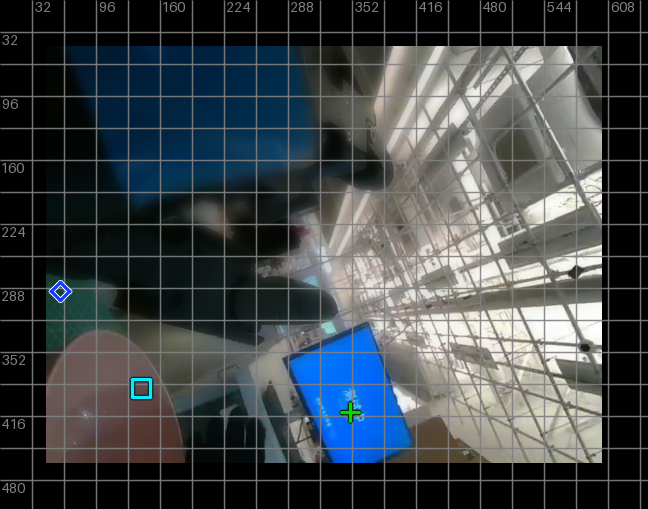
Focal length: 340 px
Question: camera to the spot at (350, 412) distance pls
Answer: 1181mm

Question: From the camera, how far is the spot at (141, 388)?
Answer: 362mm

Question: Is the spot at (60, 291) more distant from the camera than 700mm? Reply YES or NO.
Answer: NO

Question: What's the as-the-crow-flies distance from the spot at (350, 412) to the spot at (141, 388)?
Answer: 956mm

